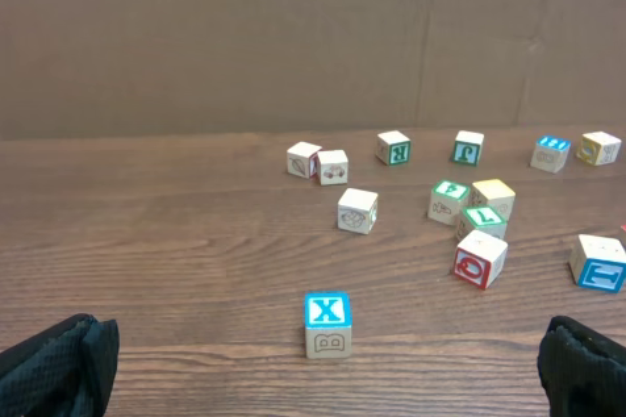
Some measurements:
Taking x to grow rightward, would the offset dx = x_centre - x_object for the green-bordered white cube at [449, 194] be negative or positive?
negative
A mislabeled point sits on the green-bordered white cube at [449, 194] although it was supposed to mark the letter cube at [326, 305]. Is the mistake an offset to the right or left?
right
